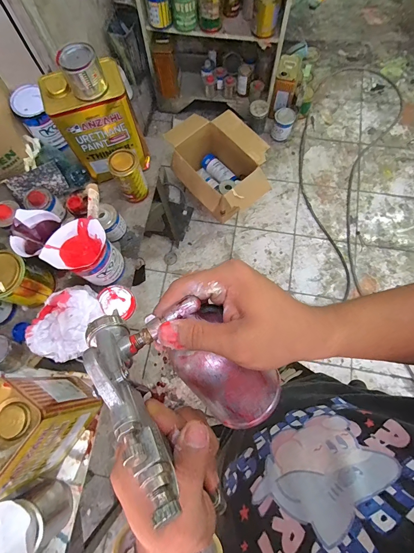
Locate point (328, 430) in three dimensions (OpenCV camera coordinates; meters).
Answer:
(0.122, 0.155, 0.304)

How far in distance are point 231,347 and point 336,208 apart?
1.600 metres

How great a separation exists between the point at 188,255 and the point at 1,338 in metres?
0.968

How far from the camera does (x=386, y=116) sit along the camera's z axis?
1.800m

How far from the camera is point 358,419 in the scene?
0.999 ft

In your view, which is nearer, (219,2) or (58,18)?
(58,18)

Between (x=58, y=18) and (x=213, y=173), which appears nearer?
(x=58, y=18)

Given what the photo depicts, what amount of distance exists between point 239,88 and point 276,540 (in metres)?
1.849

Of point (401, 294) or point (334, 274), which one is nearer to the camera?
point (401, 294)

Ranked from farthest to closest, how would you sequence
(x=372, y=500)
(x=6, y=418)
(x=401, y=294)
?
(x=6, y=418) → (x=401, y=294) → (x=372, y=500)

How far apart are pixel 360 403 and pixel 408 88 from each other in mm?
2222

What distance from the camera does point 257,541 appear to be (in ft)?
0.844

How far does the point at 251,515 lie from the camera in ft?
0.914

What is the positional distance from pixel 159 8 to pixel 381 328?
159.6 centimetres

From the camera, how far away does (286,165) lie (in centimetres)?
168.5

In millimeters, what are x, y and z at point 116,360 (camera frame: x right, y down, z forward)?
(-61, 57, 204)

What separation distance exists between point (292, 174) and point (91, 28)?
3.794 ft

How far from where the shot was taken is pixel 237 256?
1516 millimetres

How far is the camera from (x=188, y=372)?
233 millimetres

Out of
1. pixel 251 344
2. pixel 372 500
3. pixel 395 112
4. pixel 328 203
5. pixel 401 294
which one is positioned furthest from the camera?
pixel 395 112

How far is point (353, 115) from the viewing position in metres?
1.802

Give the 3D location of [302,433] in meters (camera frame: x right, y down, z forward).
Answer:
(0.100, 0.163, 0.314)

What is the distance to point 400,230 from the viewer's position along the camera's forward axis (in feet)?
5.127
